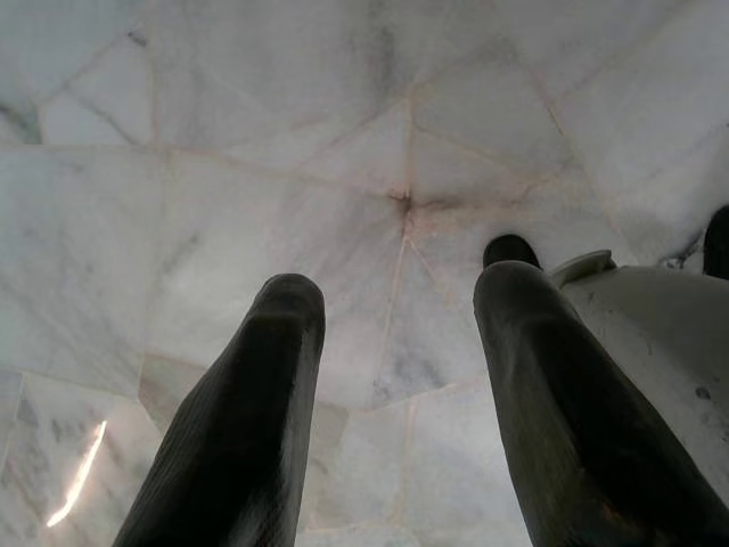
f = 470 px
Question: Depth order question: does the spot at pixel 57,341 come after the spot at pixel 360,180 going away from the camera?
Answer: Yep

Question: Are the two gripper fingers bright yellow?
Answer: No, they're black.

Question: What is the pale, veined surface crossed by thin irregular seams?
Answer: A stone tile floor.

Question: What's the depth to the floor near 228,148, in mm?
Answer: 661 mm

Question: Is the spot at pixel 133,384 nearer than 400 mm to the camera or not?
Answer: Nope

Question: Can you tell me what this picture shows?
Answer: Two dark gripper fingers point out over a pale, marble-like floor of irregular pieces, with a scuffed light-coloured object at the right and a bright streak of light at the lower left.

